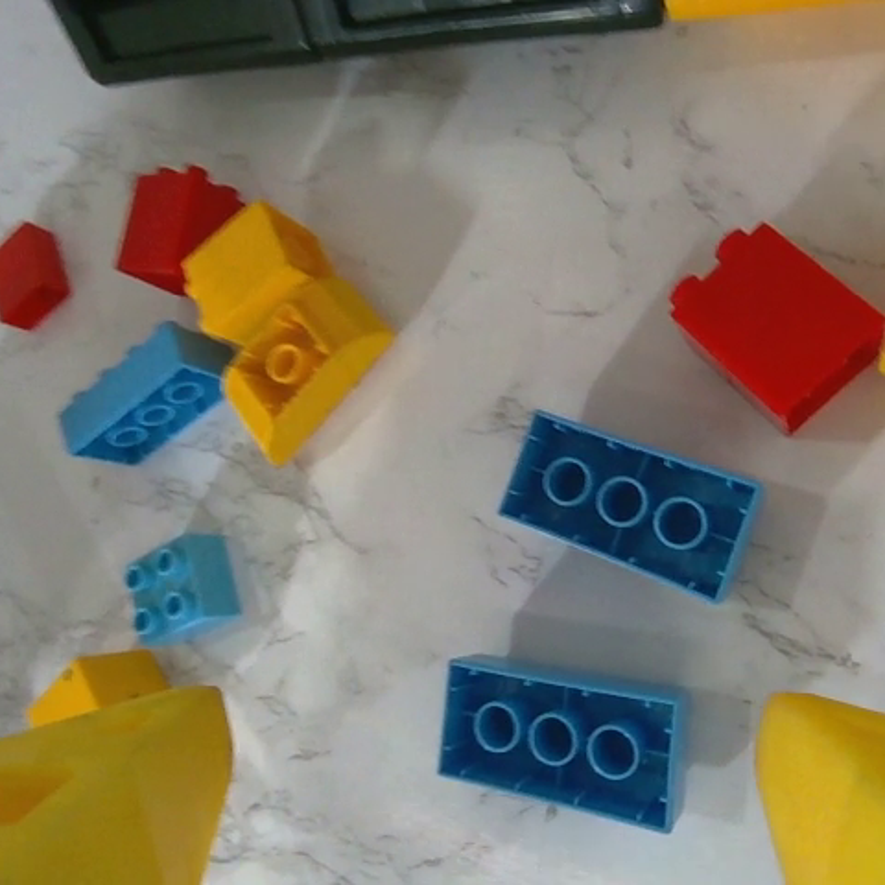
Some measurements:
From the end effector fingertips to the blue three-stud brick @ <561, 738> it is 109mm.
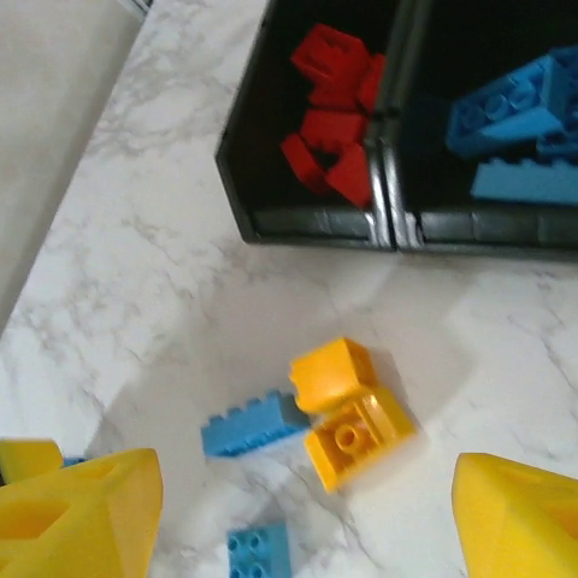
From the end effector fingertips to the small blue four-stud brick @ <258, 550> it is 208mm.
